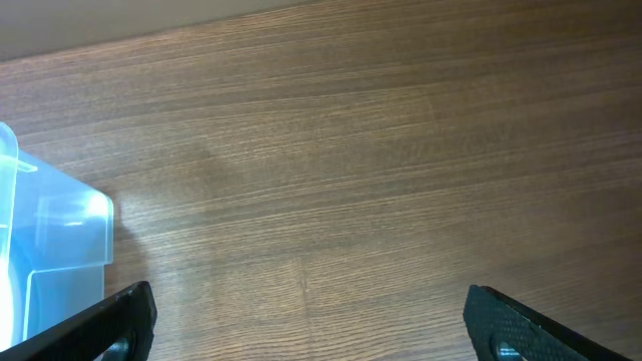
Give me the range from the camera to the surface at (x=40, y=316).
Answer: roughly 221 mm
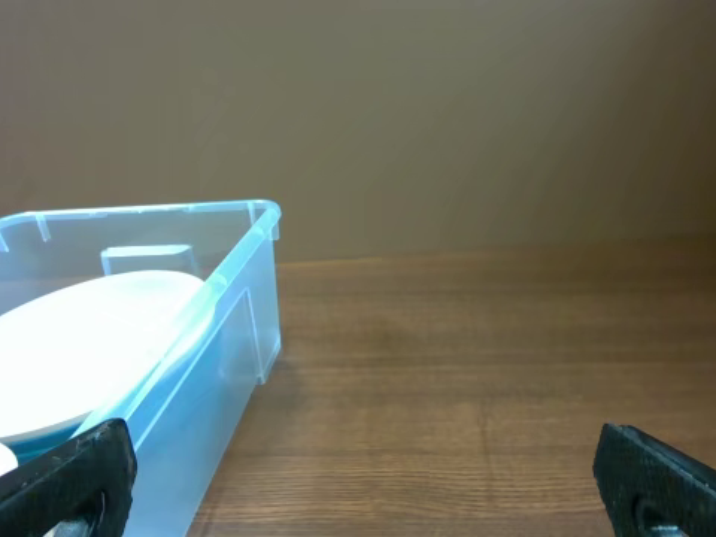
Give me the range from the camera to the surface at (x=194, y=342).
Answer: roughly 255 mm
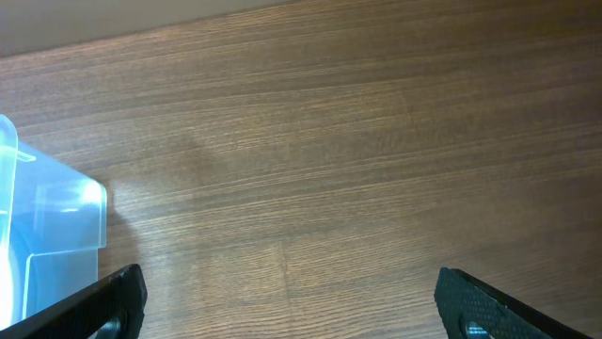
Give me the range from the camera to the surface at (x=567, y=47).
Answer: roughly 378 mm
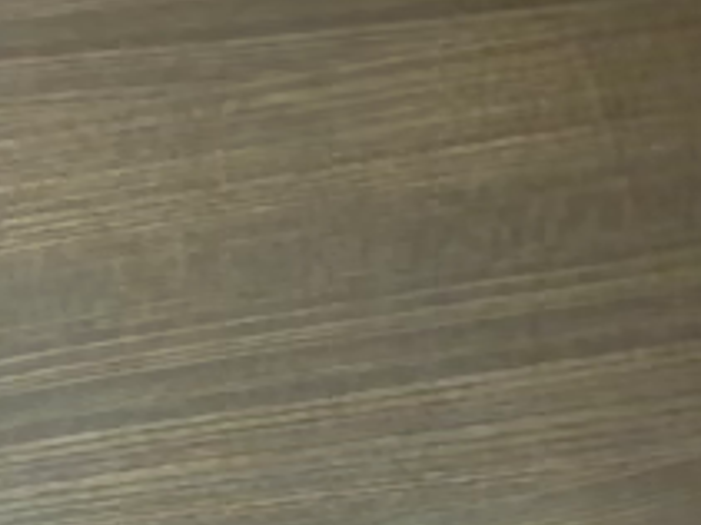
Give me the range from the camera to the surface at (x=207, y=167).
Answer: roughly 346 mm
